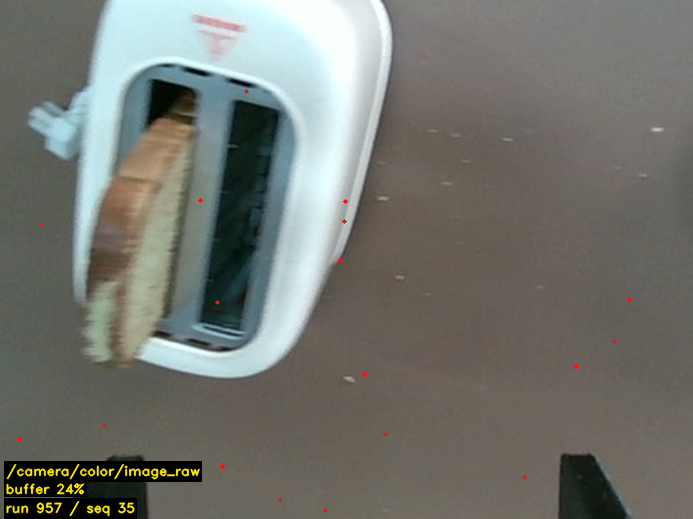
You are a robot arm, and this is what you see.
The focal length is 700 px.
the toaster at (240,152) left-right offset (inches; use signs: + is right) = -3
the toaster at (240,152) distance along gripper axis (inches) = 8
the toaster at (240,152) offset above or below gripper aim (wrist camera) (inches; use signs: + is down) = -3
